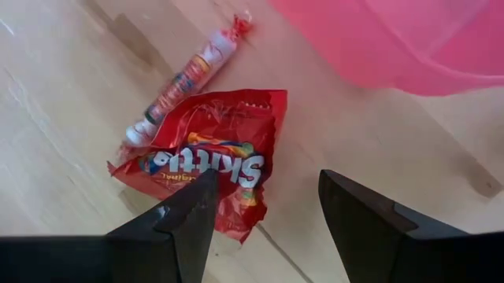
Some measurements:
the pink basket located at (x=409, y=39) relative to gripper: right by 56 mm / up by 58 mm / forward by 19 mm
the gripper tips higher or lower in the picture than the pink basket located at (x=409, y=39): lower
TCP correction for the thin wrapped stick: left by 40 mm / up by 43 mm
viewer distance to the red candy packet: 104 mm
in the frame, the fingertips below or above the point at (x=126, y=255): above
